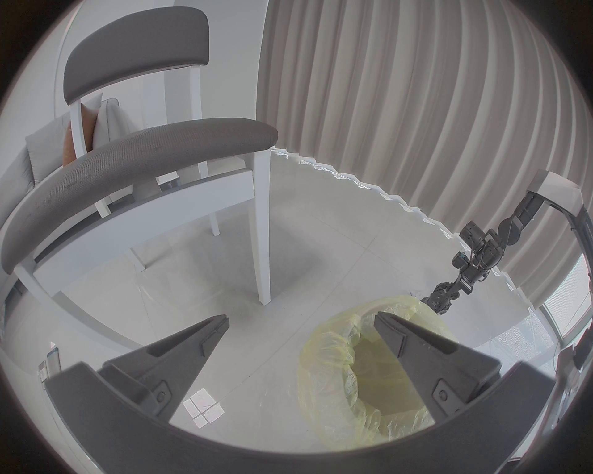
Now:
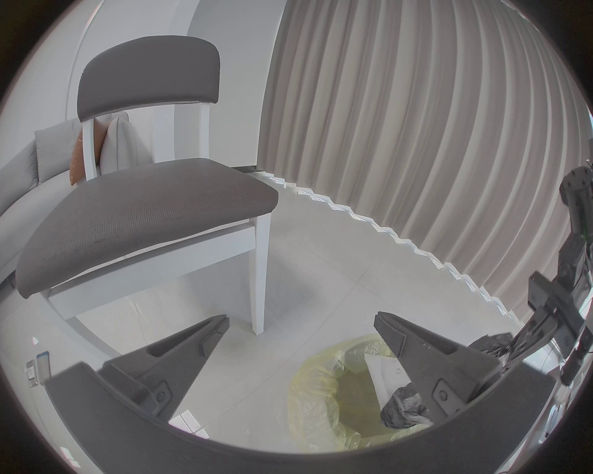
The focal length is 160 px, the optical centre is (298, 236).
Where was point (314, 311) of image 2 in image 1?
[323, 279]
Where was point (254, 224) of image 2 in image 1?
[251, 168]
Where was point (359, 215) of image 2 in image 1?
[365, 183]
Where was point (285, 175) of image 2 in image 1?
[286, 146]
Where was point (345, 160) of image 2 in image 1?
[348, 125]
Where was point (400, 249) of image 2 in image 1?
[409, 217]
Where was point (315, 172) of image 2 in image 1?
[317, 140]
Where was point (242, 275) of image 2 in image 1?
[246, 245]
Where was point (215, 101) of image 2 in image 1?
[206, 62]
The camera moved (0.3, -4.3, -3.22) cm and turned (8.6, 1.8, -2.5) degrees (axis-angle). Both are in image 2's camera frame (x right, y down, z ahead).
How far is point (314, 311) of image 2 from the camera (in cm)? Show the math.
Match in image 1: (323, 279)
Lens distortion: small
Without the rotation = (323, 279) rotated by (-8.6, -1.8, 2.5) degrees = (317, 307)
Parallax in y = 307 - 311 = -4 px, too small to triangulate
Depth by eye: about 54.8 cm
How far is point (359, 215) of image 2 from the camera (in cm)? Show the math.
Match in image 1: (365, 183)
Lens distortion: small
Without the rotation = (365, 183) rotated by (-8.6, -1.8, 2.5) degrees = (359, 212)
Parallax in y = 212 - 215 = -3 px, too small to triangulate
Depth by eye: about 132.0 cm
